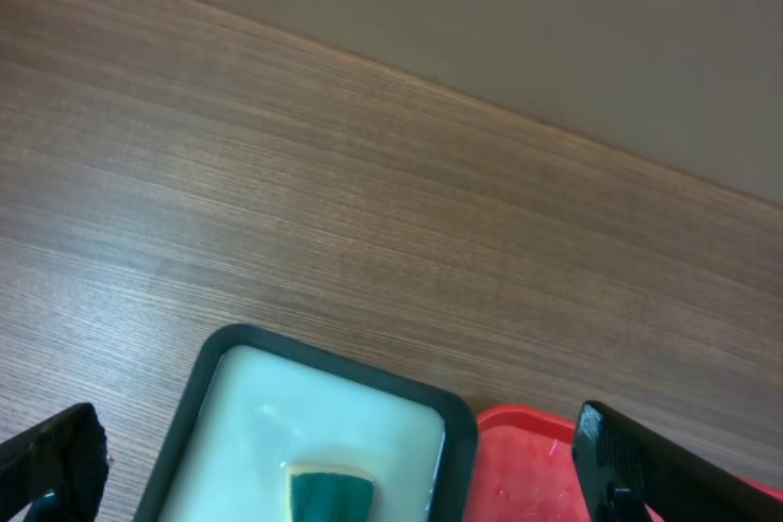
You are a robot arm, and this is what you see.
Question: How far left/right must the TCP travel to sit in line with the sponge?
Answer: 0.5 cm left

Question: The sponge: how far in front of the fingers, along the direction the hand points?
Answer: 12.6 cm

